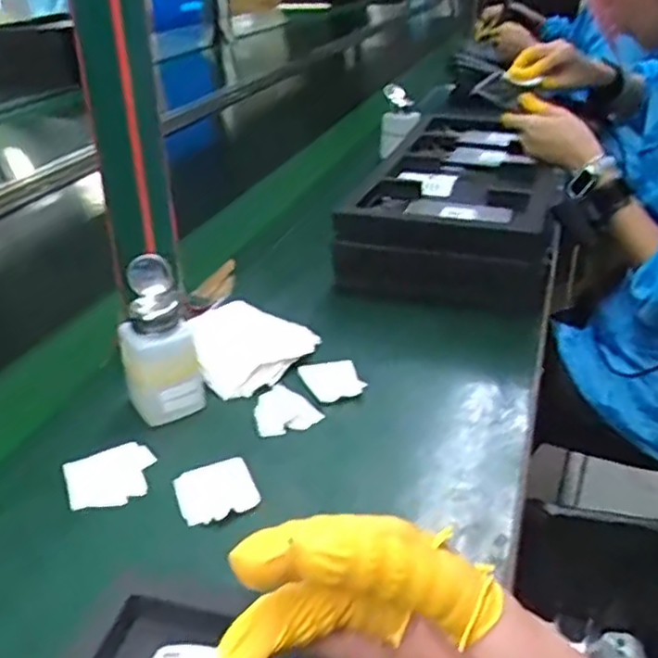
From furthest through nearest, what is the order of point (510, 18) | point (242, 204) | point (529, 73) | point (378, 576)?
point (510, 18), point (242, 204), point (529, 73), point (378, 576)

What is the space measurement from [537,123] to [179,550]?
64.4 cm

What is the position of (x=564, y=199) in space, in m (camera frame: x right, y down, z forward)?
(0.287, -0.157, 0.852)

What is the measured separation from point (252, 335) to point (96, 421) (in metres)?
0.168

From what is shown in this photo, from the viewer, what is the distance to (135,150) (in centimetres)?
57.9

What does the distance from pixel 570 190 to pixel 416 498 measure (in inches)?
19.34

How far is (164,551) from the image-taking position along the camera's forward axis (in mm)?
470

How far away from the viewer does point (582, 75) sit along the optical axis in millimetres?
921

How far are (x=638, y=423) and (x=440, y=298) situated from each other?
36.0 centimetres

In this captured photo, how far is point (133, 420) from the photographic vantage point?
0.587 metres

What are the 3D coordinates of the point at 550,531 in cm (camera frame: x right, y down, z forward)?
(22.7, 20.7, 71.8)

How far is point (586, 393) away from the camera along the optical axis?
0.927 m

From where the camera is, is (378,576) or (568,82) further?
(568,82)

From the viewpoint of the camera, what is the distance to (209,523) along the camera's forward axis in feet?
1.592

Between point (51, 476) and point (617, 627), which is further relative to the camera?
point (617, 627)

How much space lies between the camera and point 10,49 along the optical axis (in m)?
1.854

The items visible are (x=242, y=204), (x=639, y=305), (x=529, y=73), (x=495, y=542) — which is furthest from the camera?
(x=242, y=204)

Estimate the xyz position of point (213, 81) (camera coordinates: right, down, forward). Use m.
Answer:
(-0.386, -0.830, 2.346)

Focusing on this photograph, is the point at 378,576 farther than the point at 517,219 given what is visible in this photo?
No

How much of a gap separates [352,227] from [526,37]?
1.123 metres

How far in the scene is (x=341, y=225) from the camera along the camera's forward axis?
738 mm

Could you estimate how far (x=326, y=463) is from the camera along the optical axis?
54.8 cm

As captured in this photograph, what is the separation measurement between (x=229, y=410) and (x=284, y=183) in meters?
0.796
